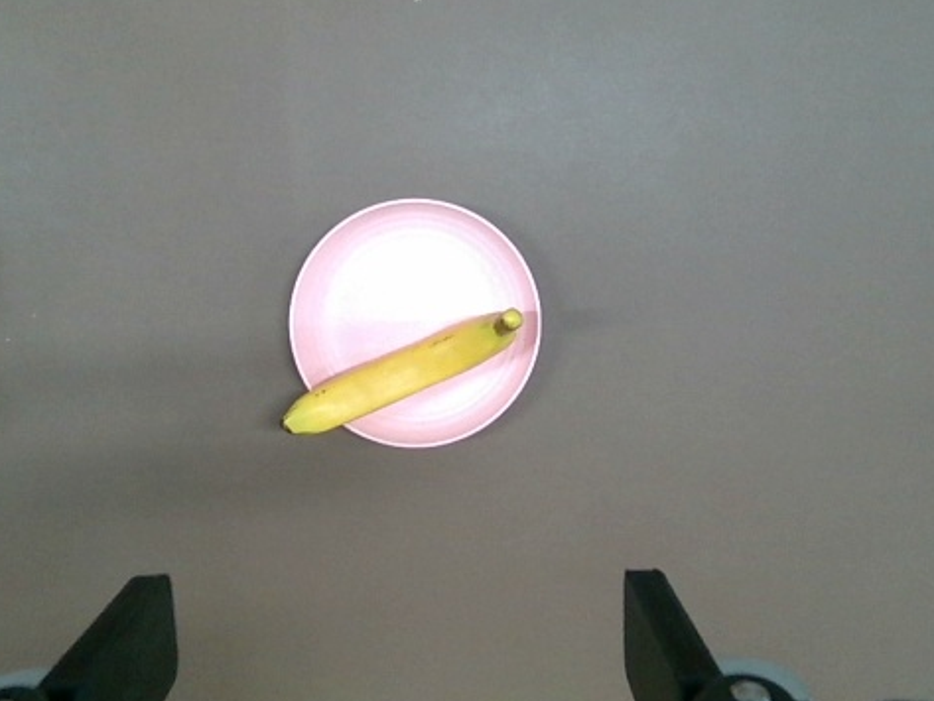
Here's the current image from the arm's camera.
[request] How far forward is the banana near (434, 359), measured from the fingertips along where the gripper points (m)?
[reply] 0.409 m
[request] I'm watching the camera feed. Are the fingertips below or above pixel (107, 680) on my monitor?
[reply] above
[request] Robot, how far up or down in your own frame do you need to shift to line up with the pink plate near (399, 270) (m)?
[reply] up: 0.038 m
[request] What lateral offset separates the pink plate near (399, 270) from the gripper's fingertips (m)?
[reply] left: 0.025 m
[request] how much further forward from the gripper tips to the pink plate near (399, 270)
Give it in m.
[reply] 0.446 m
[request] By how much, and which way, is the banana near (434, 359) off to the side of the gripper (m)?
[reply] right: 0.003 m
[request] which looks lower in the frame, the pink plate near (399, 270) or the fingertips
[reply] the fingertips
